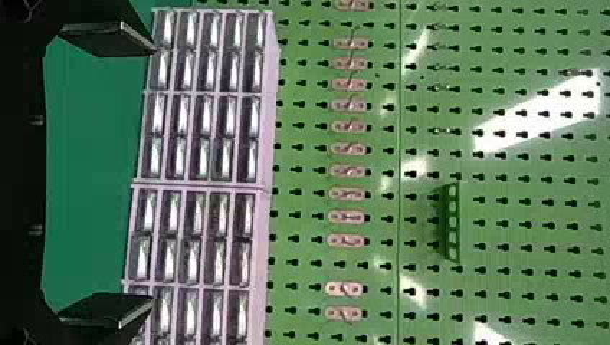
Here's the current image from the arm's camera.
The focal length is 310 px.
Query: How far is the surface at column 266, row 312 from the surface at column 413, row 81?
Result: 23.9 inches
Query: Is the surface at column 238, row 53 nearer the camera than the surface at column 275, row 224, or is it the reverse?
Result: the surface at column 238, row 53
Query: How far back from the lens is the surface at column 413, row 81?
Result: 27.7 inches
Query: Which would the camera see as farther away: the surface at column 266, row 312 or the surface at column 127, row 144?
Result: the surface at column 266, row 312
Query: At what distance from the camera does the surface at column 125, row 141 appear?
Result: 20.2 inches
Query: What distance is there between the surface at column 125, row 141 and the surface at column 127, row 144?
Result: 0.2 inches
